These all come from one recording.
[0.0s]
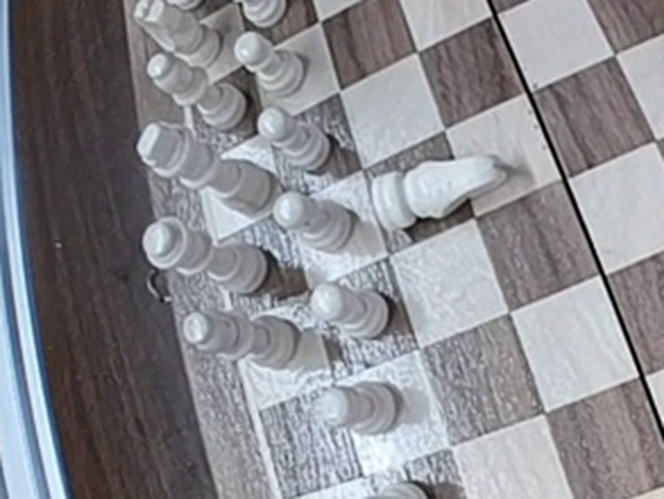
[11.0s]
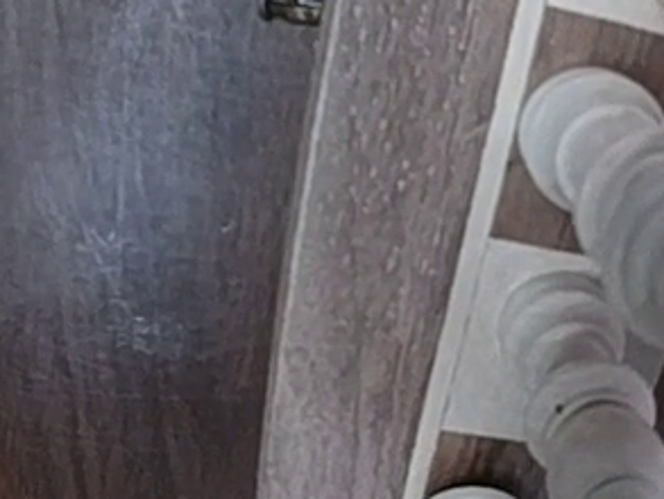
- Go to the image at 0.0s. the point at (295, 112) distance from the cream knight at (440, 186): 2.8 inches
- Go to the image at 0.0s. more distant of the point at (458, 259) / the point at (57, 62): the point at (57, 62)
